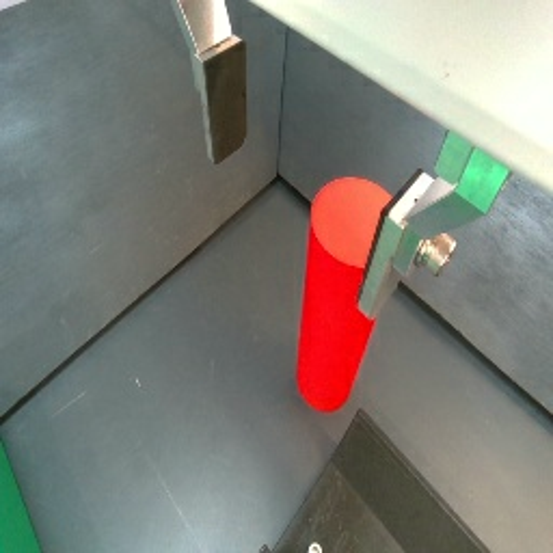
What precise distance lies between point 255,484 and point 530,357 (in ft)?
0.789

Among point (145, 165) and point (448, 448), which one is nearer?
point (448, 448)

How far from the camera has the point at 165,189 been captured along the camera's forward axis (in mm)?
340

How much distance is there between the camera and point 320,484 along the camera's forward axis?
25.4 cm

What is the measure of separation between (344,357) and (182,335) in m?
0.164

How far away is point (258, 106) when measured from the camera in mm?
391

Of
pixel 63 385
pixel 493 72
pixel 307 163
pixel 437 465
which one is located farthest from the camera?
pixel 307 163

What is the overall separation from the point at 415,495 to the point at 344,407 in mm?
76

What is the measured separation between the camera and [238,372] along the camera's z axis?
11.92 inches

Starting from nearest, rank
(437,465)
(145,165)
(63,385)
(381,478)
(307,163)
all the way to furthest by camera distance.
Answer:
(381,478), (437,465), (63,385), (145,165), (307,163)

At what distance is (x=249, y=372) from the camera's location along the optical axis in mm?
303

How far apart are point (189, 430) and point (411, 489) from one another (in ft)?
0.564

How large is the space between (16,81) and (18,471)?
0.237 m

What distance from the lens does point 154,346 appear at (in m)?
0.314

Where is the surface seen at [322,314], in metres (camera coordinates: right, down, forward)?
(0.031, 0.016, 0.201)

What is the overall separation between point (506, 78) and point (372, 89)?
320mm

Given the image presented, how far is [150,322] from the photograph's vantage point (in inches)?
12.84

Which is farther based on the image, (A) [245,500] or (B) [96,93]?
(B) [96,93]

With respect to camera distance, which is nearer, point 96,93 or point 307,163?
point 96,93

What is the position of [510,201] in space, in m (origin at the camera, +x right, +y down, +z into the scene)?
(0.208, -0.050, 0.289)

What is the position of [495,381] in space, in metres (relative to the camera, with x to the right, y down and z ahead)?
(0.201, 0.068, 0.298)

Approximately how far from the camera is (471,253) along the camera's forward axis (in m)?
0.303

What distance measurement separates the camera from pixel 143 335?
319mm
